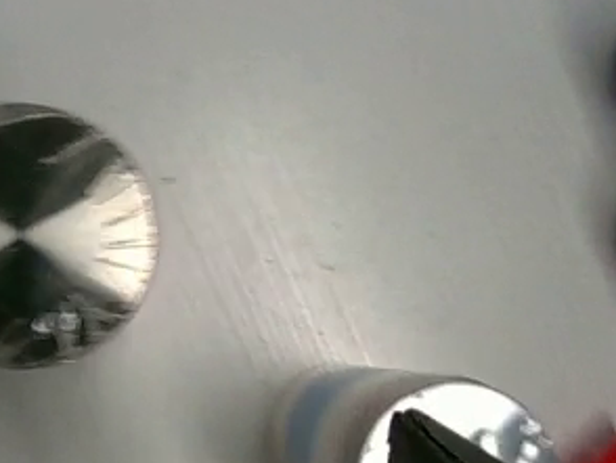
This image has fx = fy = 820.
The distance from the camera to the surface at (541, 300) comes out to 391 mm.
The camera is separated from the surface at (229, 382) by 357 mm.
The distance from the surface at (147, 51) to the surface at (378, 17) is 106 mm.
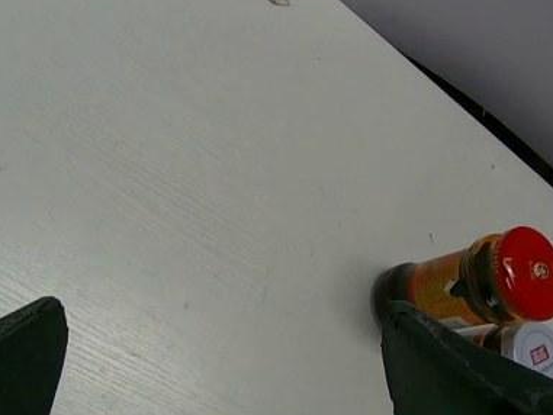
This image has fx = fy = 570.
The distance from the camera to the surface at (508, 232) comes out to 395 mm.
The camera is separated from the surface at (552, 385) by 92 mm.
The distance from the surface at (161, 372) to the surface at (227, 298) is 74 mm.
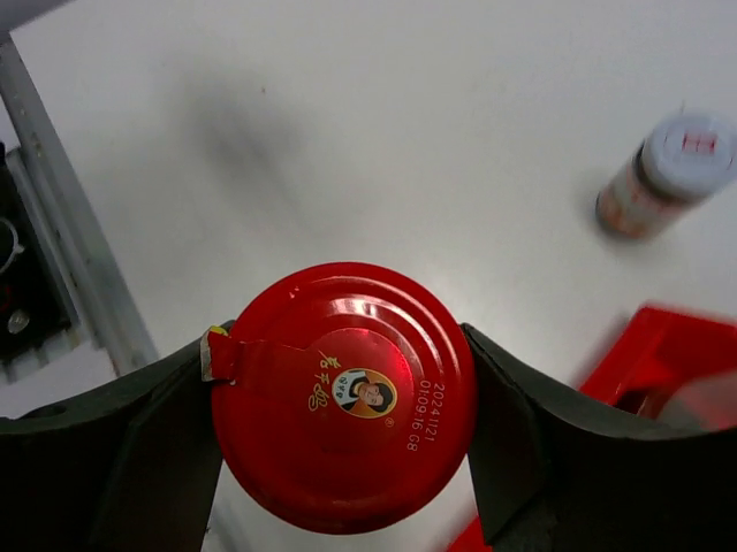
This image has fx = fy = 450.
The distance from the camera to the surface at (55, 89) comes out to 490 mm.
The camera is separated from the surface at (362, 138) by 439 mm.
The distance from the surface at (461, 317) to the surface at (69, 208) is 394 mm.
